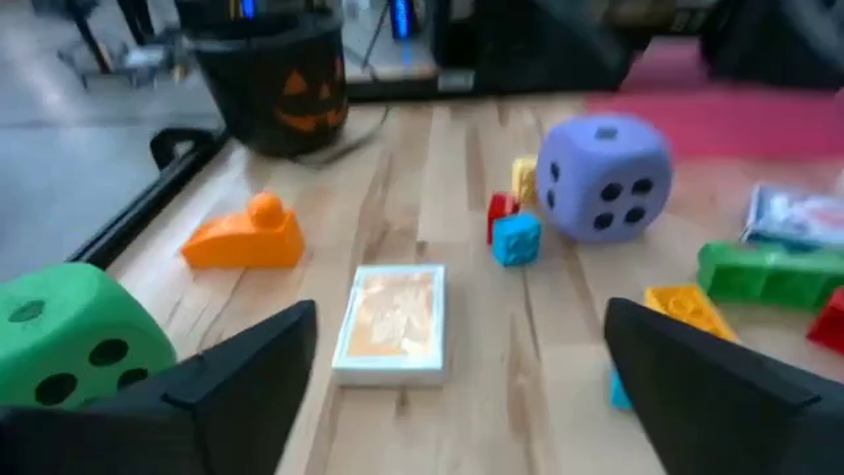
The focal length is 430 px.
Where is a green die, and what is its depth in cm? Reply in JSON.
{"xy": [86, 345], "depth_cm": 21.4}
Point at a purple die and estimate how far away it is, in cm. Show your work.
Location: (604, 173)
Endpoints: (537, 178), (670, 178)
Size in the image = 670 - 537 = 133 px
Physical size ≈ 10.0 cm
Distance = focal length × physical size / size in the image = 430 × 10.0 / 133 = 32.3 cm
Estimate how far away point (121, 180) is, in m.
2.255
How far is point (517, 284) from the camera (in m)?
0.317
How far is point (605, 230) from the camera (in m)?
0.334
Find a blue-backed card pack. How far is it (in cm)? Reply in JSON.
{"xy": [795, 217], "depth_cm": 32.1}
